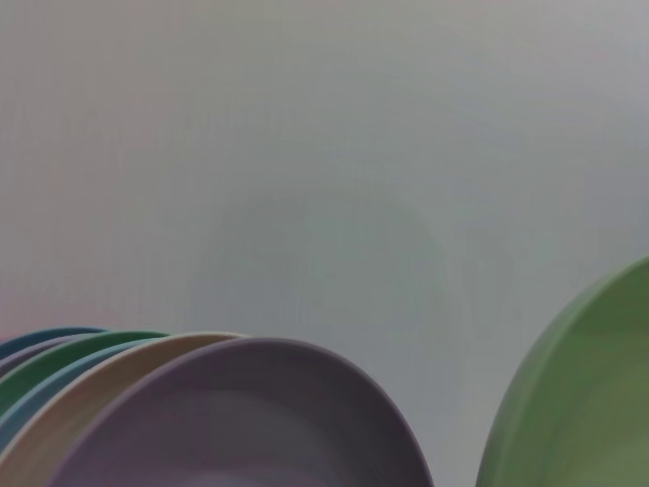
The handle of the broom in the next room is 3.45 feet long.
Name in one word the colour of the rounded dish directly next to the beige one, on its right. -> Purple
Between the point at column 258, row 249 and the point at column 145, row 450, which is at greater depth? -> Looking at the point at column 258, row 249 and the point at column 145, row 450, the one further back is the point at column 258, row 249.
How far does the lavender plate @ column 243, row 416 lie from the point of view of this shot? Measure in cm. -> Relative to the camera, the lavender plate @ column 243, row 416 sits at a depth of 23.3 centimetres.
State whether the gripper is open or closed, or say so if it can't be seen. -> The gripper can't be seen in this photo, so its state can't be told.
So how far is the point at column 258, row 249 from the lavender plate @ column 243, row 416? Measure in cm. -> The vector from the point at column 258, row 249 to the lavender plate @ column 243, row 416 has a length of 20.4 centimetres.
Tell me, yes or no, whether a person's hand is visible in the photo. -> No, it isn't.
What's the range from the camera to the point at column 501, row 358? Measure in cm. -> Along the camera's viewing axis, the point at column 501, row 358 is 45.0 centimetres out.
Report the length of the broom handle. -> The broom handle is 3.45 feet long.
